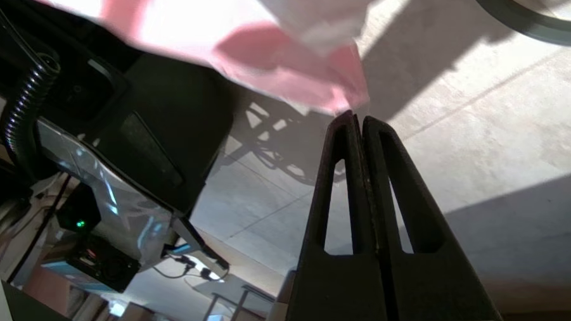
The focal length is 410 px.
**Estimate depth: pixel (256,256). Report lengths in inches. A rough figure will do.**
50 inches.

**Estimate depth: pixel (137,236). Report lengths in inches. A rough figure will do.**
23 inches.

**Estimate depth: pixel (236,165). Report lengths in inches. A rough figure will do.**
34 inches.

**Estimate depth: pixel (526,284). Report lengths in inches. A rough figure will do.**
29 inches.

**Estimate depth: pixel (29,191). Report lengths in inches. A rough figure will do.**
19 inches.

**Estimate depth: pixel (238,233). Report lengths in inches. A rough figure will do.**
46 inches.

